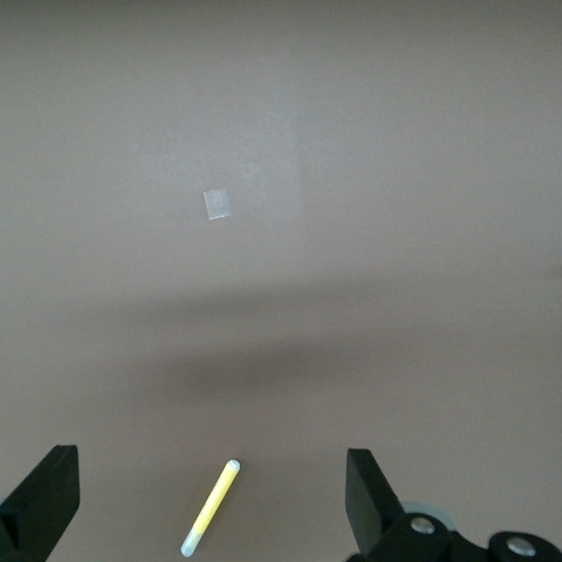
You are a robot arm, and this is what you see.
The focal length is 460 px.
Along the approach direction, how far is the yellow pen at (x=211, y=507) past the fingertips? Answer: About 13.7 in.
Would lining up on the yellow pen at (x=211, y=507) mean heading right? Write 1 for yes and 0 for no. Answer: 0
